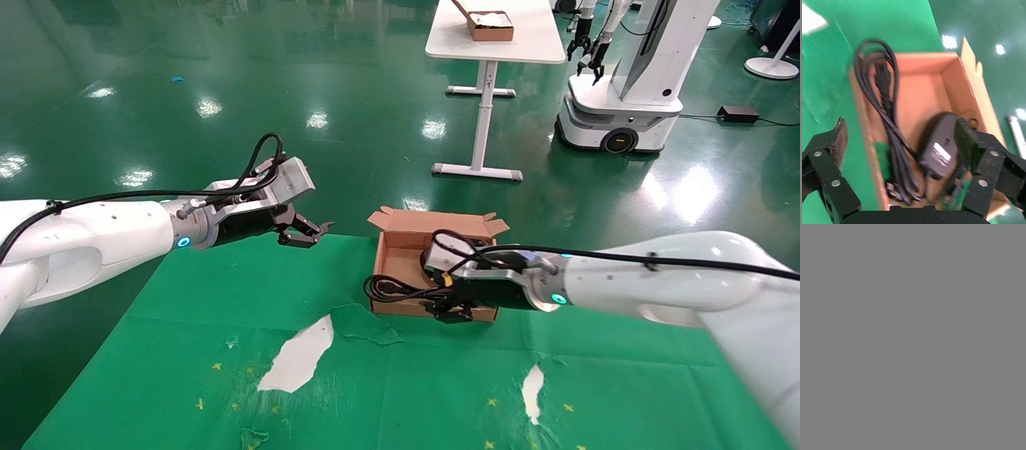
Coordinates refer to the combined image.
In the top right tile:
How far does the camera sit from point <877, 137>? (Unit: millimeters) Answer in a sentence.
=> Relative to the camera, point <877, 137> sits at a depth of 288 mm.
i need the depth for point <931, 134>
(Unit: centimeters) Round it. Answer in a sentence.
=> The camera sees point <931, 134> at a depth of 31 cm.
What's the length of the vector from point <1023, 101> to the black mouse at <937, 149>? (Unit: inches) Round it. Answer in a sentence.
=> The estimated distance from the black mouse at <937, 149> to point <1023, 101> is 58 in.
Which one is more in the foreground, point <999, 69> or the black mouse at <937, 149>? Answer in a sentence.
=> In this photo, of point <999, 69> and the black mouse at <937, 149>, the one closer to the camera is the black mouse at <937, 149>.
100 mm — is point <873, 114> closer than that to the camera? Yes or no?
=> No
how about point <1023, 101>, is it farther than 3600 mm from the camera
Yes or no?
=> No
